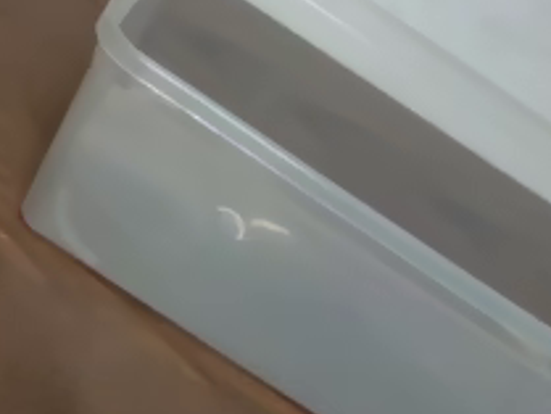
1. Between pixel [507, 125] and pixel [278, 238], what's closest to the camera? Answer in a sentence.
Pixel [507, 125] and pixel [278, 238] differ in depth, and the closer of them is pixel [278, 238].
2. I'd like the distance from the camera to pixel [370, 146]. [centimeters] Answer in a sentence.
Pixel [370, 146] has a depth from the camera of 47 centimeters.
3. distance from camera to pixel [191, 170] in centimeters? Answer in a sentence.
Pixel [191, 170] lies at roughly 29 centimeters from the camera.
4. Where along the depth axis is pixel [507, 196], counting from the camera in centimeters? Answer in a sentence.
In camera coordinates, pixel [507, 196] has a depth of 47 centimeters.
